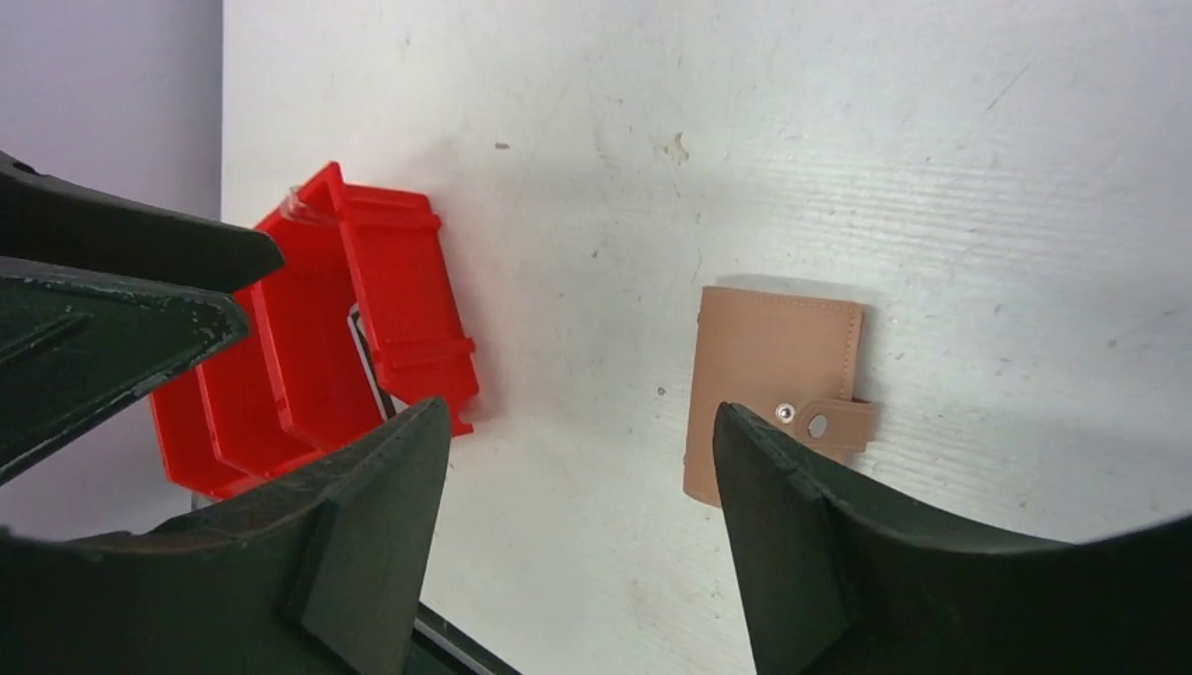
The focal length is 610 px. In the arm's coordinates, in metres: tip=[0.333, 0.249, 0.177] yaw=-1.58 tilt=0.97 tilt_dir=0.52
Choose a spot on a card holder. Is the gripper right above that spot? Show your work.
Card holder: pixel (776, 341)
Going straight down, the gripper lands at: (789, 353)
Gap right in the image ≈ -0.006 m
Gap up in the image ≈ 0.006 m
Image right, in the arm's axes = (cos(yaw), sin(yaw)) = (cos(-1.58), sin(-1.58)) = (-0.009, -1.000)
Image up, in the arm's axes = (-sin(yaw), cos(yaw)) = (1.000, -0.009)
Move = gap right × image right + gap up × image up = -0.006 × (-0.009, -1.000) + 0.006 × (1.000, -0.009) = (0.006, 0.006) m
Target = tip + move = (0.333, 0.249) + (0.006, 0.006) = (0.339, 0.255) m
Length of the move = √(0.006² + 0.006²) = 0.008 m
Lined up (within 0.02 m)? 0.008 < 0.02, so yes
